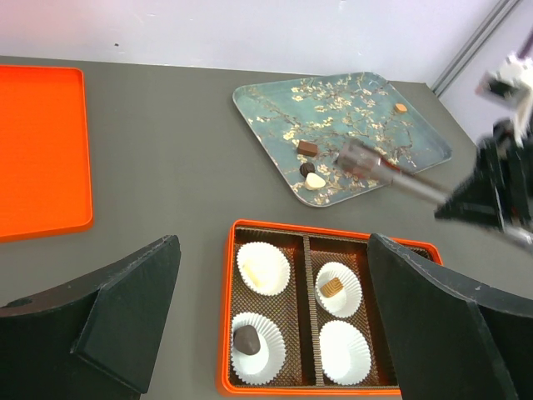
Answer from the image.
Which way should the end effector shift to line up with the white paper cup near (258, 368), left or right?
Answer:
left
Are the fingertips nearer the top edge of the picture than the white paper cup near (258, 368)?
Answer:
yes
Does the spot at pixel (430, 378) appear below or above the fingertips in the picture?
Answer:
below
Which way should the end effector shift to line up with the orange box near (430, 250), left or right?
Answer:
right
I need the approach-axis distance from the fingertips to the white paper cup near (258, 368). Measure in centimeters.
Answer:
1.0
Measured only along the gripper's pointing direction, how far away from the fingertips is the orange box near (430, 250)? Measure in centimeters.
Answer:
18.2
